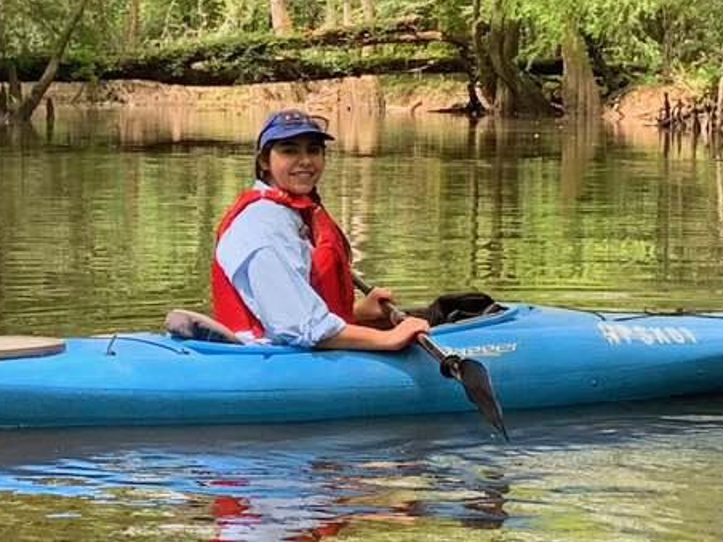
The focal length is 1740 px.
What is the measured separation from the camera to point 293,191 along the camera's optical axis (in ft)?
20.5

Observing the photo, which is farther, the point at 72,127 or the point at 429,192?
the point at 72,127

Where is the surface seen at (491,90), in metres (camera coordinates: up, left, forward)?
(4.22, -3.04, 40.71)

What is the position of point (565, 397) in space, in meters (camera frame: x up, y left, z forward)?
(-0.49, -0.79, 6.75)

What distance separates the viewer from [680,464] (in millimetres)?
5777

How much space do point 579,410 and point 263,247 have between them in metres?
1.49

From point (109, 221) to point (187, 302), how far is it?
4.74 m

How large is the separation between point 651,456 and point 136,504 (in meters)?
1.81

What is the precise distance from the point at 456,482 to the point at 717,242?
7.00m

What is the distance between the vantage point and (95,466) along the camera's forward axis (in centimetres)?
569

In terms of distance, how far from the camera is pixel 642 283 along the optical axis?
32.0ft

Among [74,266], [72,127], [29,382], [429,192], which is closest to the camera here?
[29,382]

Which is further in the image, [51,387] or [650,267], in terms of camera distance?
[650,267]

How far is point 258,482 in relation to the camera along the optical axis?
551 cm

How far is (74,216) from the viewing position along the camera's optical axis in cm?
1389

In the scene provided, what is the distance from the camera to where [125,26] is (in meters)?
56.0

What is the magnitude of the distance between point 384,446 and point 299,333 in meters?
0.53

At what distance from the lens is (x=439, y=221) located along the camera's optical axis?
13664 mm

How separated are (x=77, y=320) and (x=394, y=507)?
348 cm

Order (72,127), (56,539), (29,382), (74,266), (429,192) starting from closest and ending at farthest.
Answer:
(56,539) → (29,382) → (74,266) → (429,192) → (72,127)

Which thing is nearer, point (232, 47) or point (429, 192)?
point (429, 192)

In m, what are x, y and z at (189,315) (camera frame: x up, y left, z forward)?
(-0.17, 0.64, 6.47)

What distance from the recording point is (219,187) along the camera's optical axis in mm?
17217
